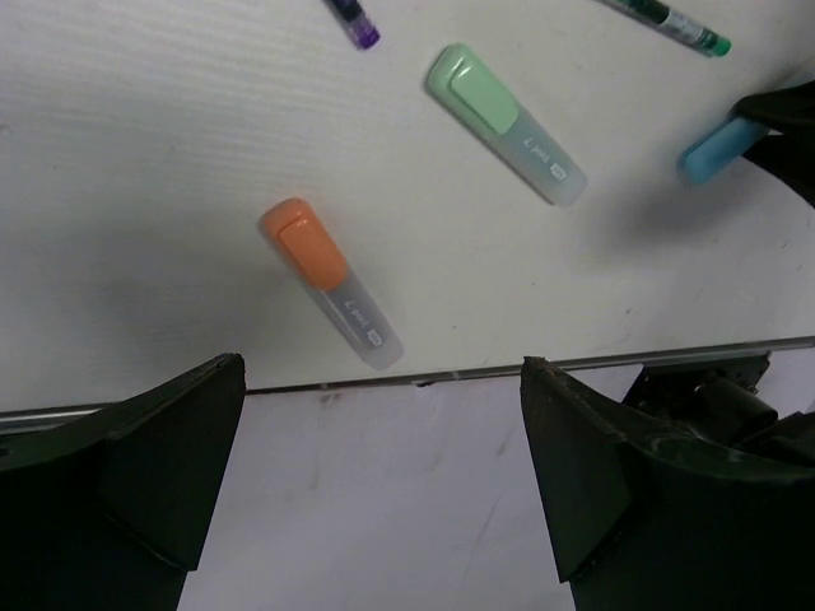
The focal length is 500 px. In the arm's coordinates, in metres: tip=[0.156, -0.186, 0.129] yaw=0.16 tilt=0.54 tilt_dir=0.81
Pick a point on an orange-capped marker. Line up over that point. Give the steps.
Orange-capped marker: pixel (293, 225)
Going straight down, the gripper lands at: (288, 234)
Offset right in the picture ≈ 0.003 m
Offset up in the picture ≈ 0.004 m
Picture right, in the arm's axes = (cos(yaw), sin(yaw)) = (cos(0.16), sin(0.16)) = (0.987, 0.159)
Picture up, in the arm's axes = (-sin(yaw), cos(yaw)) = (-0.159, 0.987)
Move = offset right × picture right + offset up × picture up = 0.003 × (0.987, 0.159) + 0.004 × (-0.159, 0.987) = (0.002, 0.004) m
Goal = tip + move = (0.156, -0.186) + (0.002, 0.004) = (0.158, -0.182) m
Length of the move = √(0.002² + 0.004²) = 0.004 m
Lined up already (within 0.02 m)? 0.004 < 0.02, so yes
